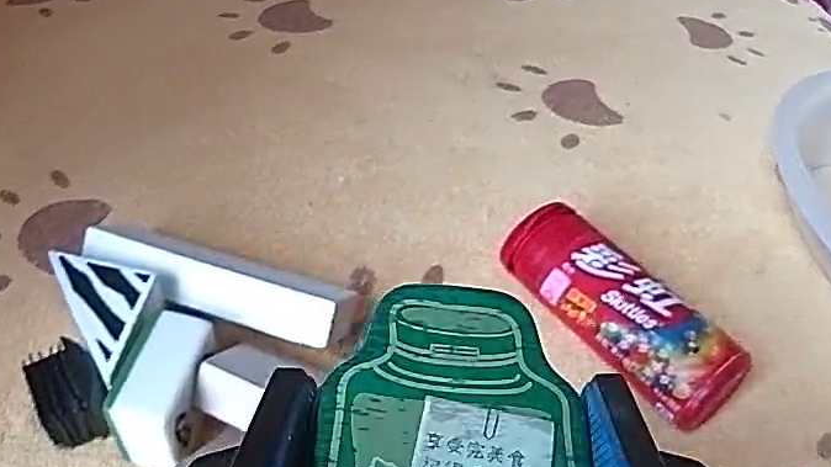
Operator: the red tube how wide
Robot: Looks like 3.0 cm.
